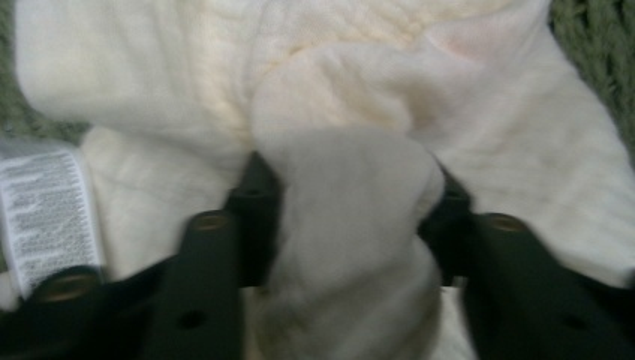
The spot at (x=217, y=260) lies at roughly 64 millimeters from the camera.
The spot at (x=220, y=222) lies at roughly 76 millimeters from the camera.
The depth at the spot at (x=246, y=212) is 82 millimeters.
The estimated depth of the spot at (x=376, y=284) from the camera is 76 millimeters.
The distance from the camera to the spot at (x=453, y=245) is 83 millimeters.
